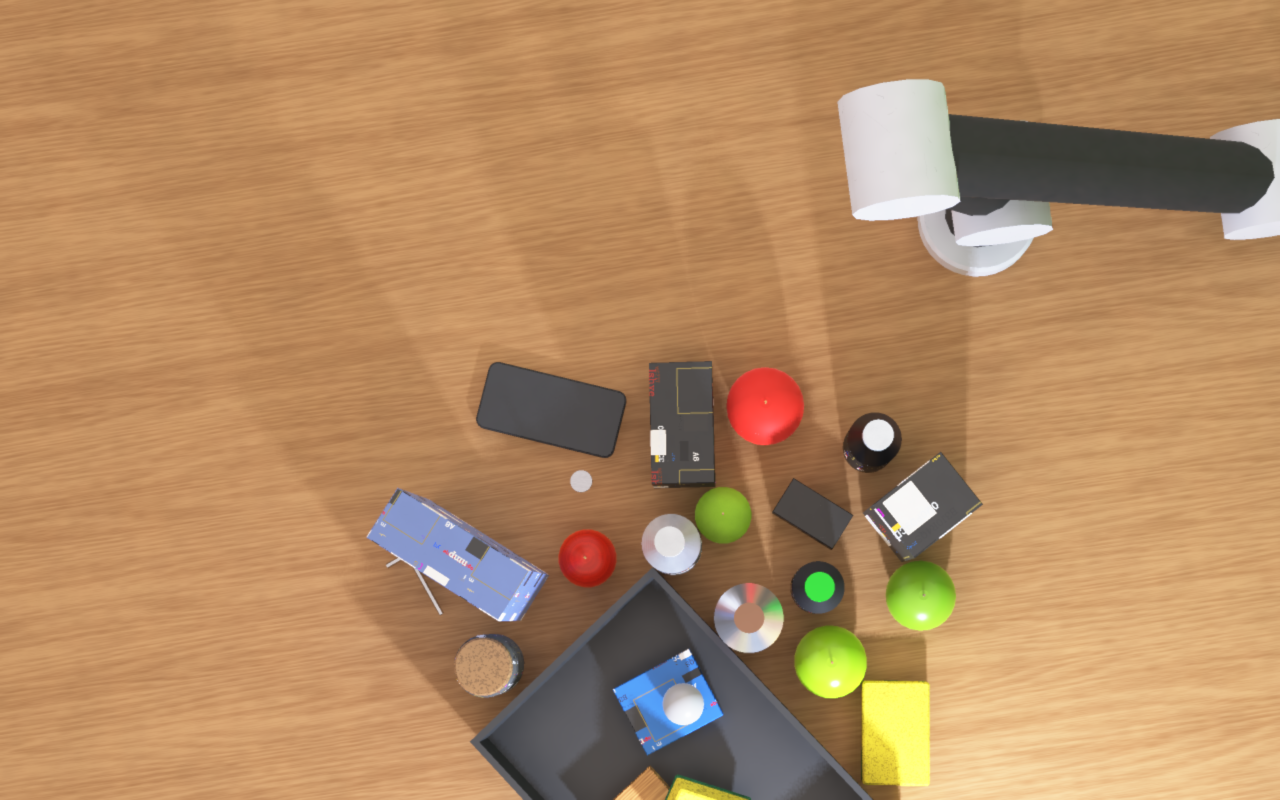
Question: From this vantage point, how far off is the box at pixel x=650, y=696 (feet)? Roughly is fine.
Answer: 7 ft.

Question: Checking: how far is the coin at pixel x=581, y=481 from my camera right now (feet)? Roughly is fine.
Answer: 7 ft.

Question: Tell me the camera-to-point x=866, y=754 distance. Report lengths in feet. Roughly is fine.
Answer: 7 ft.

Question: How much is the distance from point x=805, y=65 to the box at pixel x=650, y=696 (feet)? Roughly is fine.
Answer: 2 ft.

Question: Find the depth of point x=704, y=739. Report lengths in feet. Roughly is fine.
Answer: 7 ft.

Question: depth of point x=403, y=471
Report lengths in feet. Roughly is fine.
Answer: 7 ft.

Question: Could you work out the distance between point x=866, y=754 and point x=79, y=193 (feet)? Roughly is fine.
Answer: 3 ft.

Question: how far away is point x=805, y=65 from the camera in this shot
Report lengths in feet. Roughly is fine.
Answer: 7 ft.

